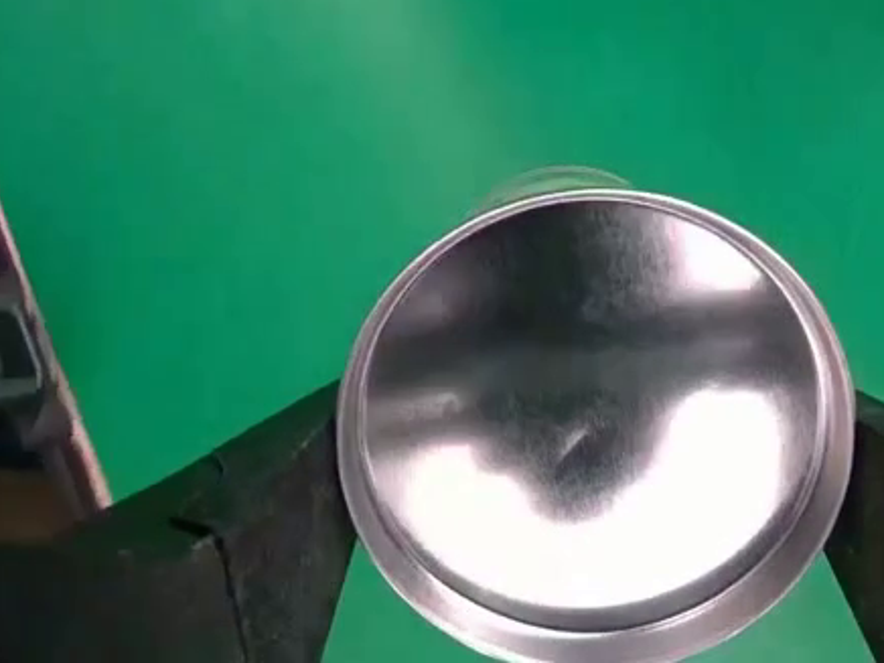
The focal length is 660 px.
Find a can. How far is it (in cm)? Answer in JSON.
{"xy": [597, 420], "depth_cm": 9.2}
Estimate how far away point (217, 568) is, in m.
0.060
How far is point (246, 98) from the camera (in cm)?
31.9
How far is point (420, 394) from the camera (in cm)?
9.0
